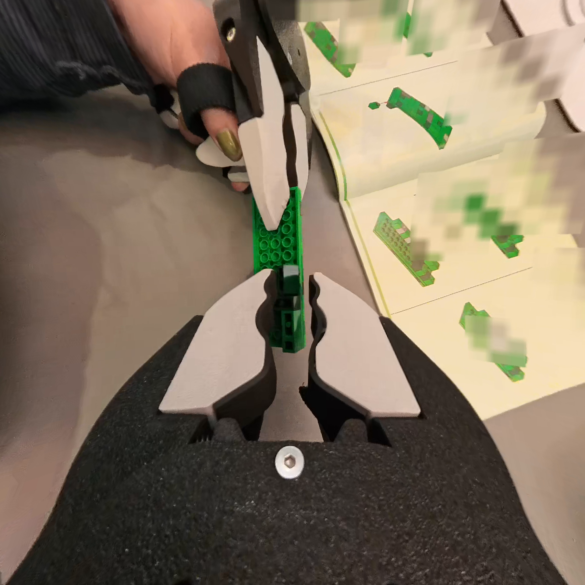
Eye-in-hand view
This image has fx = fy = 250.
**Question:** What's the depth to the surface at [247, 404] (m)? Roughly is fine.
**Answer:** Approximately 0.07m

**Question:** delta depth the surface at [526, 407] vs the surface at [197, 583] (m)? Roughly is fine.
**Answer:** Approximately 0.16m

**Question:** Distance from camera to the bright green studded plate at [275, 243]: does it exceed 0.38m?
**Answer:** No

